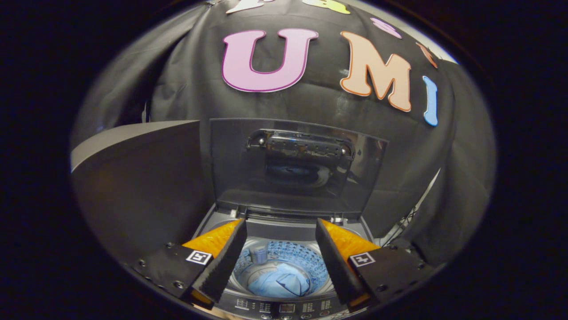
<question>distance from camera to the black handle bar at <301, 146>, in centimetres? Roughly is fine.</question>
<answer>Approximately 23 cm.</answer>
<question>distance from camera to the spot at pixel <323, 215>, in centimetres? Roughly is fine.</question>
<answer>Approximately 30 cm.</answer>
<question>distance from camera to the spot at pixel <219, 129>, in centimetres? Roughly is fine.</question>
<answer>Approximately 23 cm.</answer>
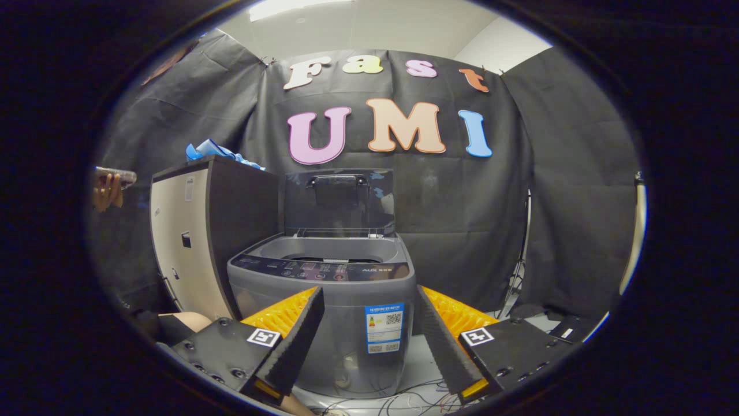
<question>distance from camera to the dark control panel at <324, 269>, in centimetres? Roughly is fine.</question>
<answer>Approximately 29 cm.</answer>
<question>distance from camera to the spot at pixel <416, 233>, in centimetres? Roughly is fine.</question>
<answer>Approximately 74 cm.</answer>
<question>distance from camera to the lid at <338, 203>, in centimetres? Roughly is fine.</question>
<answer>Approximately 54 cm.</answer>
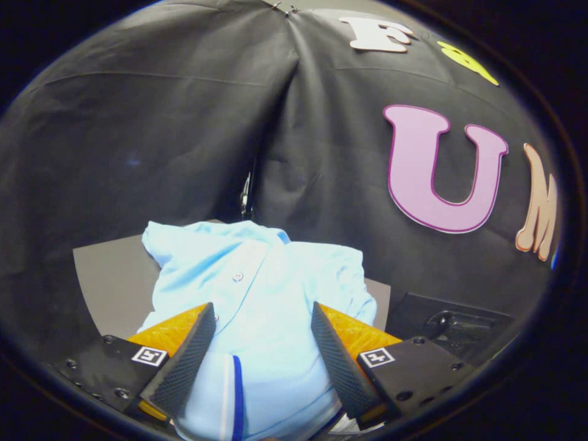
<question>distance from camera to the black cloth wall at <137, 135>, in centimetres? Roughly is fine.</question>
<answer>Approximately 22 cm.</answer>
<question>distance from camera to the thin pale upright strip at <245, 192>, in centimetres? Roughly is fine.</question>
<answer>Approximately 51 cm.</answer>
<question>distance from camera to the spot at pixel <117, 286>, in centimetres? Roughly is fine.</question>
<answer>Approximately 15 cm.</answer>
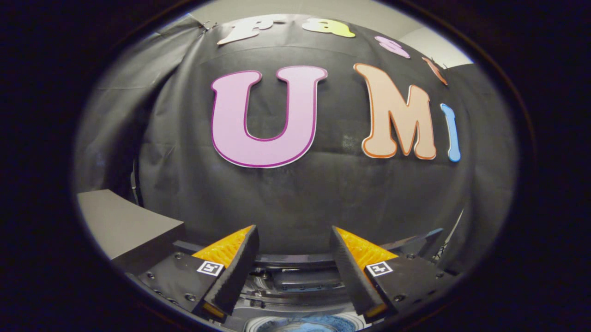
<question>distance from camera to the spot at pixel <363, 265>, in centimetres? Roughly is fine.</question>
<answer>Approximately 7 cm.</answer>
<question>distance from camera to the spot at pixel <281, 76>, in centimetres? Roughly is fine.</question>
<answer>Approximately 29 cm.</answer>
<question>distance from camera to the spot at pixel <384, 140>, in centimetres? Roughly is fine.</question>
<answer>Approximately 30 cm.</answer>
